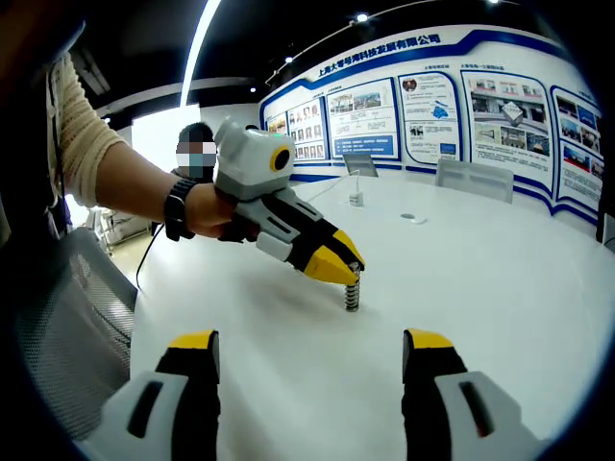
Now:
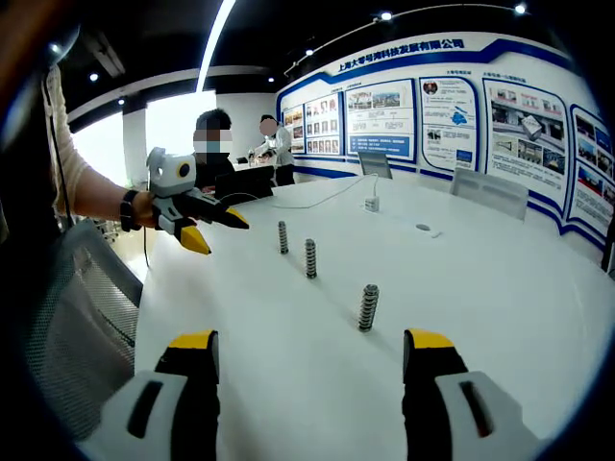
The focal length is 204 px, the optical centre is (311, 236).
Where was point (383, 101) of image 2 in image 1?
[364, 102]
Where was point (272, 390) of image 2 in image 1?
[263, 373]
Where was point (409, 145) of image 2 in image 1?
[393, 143]
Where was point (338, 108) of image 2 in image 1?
[321, 112]
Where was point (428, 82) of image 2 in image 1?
[406, 79]
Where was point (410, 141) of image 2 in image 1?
[394, 139]
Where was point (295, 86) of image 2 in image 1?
[277, 95]
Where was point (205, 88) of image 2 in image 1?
[188, 102]
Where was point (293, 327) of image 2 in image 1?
[282, 312]
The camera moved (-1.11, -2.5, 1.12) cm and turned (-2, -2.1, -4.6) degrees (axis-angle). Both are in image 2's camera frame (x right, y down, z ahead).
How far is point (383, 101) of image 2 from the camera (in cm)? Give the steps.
In image 1: (364, 102)
Lens distortion: too large to triangulate
Depth by eye: about 200.7 cm
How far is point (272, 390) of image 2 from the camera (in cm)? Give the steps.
In image 1: (263, 373)
Lens distortion: too large to triangulate
Depth by eye: about 13.8 cm
